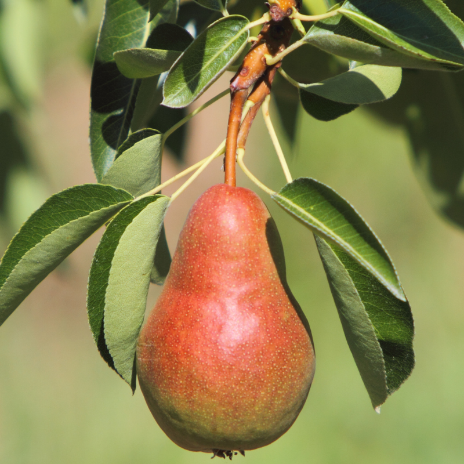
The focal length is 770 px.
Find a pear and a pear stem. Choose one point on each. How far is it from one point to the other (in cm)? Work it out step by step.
Pear: at (227, 332), depth ≈ 27.5 cm
Pear stem: at (233, 133), depth ≈ 28.9 cm
Difference across the image ≈ 7.3 cm
Depth difference = 28.9 - 27.5 = 1.4 cm
Distance = sqrt(difference across the image^2 + depth difference^2) = sqrt(7.3^2 + 1.4^2) = 7.4 cm
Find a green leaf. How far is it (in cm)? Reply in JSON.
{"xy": [123, 282], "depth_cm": 28.7}
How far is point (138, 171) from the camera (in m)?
0.31
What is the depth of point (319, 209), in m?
0.26
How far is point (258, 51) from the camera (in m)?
0.30
